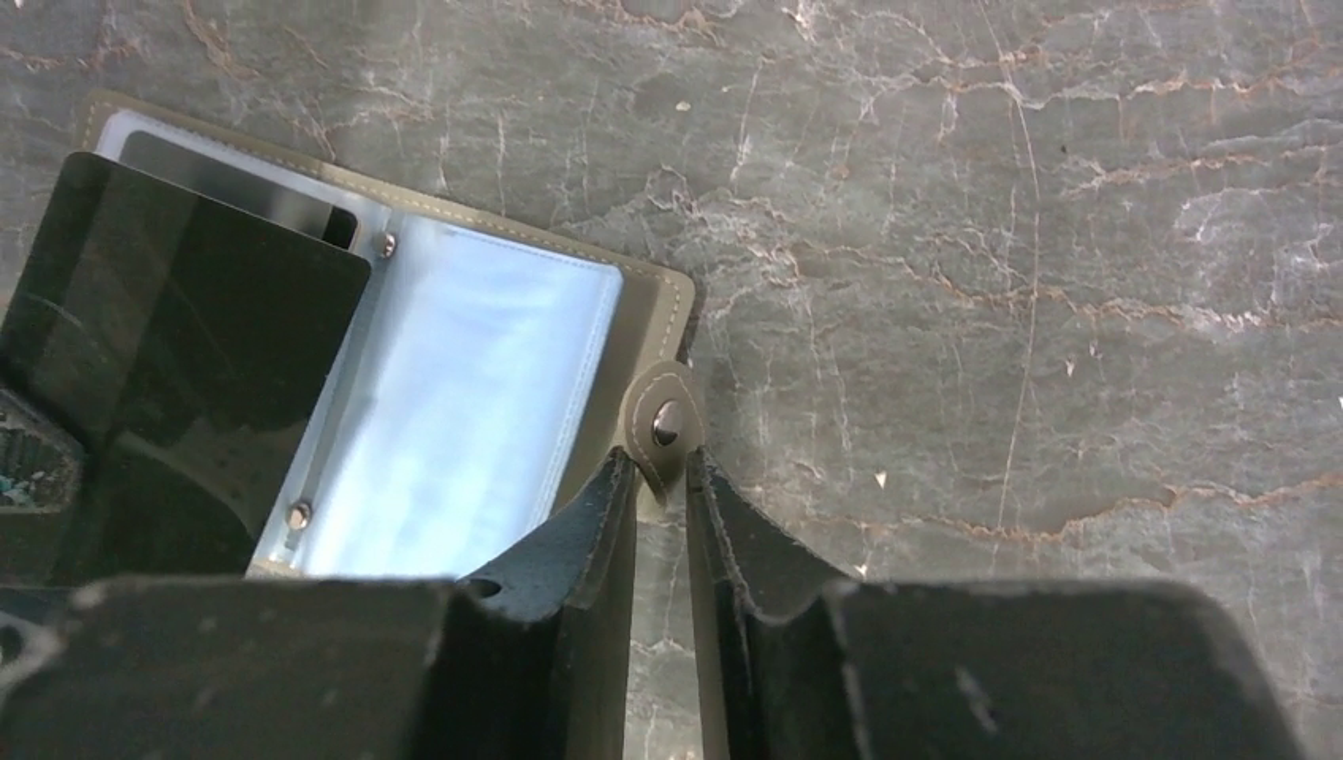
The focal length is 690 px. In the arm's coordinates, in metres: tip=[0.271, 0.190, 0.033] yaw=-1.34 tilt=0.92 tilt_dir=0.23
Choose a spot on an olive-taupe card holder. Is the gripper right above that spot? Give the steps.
Olive-taupe card holder: pixel (547, 320)
Spot straight below the gripper: (660, 459)
Gap right in the image ≈ -0.027 m
Gap up in the image ≈ 0.032 m
Image right, in the arm's axes = (cos(yaw), sin(yaw)) = (cos(-1.34), sin(-1.34)) = (0.229, -0.973)
Image up, in the arm's axes = (-sin(yaw), cos(yaw)) = (0.973, 0.229)
Move = gap right · image right + gap up · image up = -0.027 · (0.229, -0.973) + 0.032 · (0.973, 0.229) = (0.025, 0.034) m
Goal = tip + move = (0.271, 0.190) + (0.025, 0.034) = (0.296, 0.224) m
Length of the move = √(0.025² + 0.034²) = 0.042 m
Lined up (within 0.02 m)? 0.042 ≥ 0.02, so no
